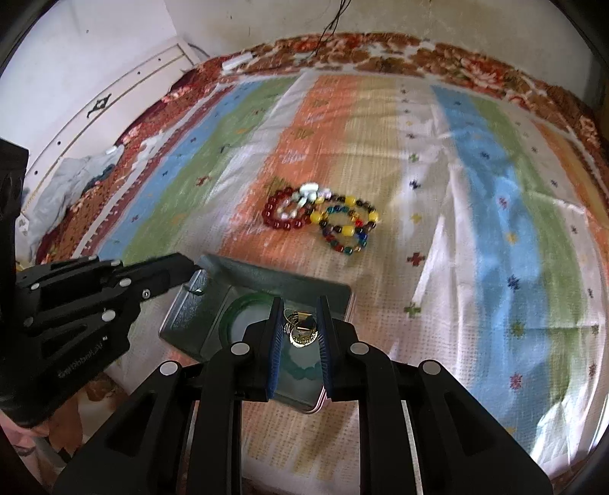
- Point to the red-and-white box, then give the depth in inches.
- Not in this picture
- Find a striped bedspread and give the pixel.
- column 476, row 213
